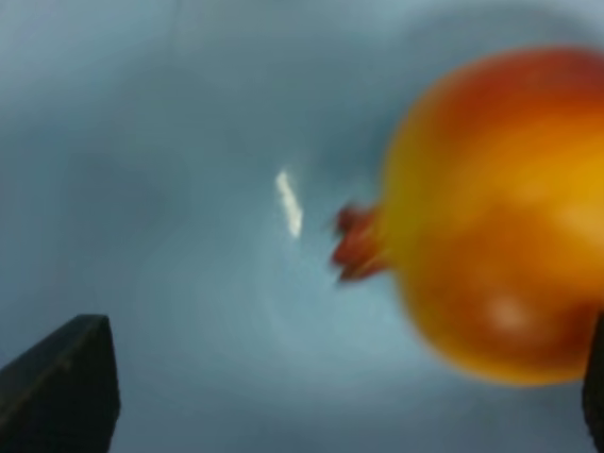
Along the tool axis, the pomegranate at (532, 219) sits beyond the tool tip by 20 millimetres.
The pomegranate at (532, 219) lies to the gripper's right.
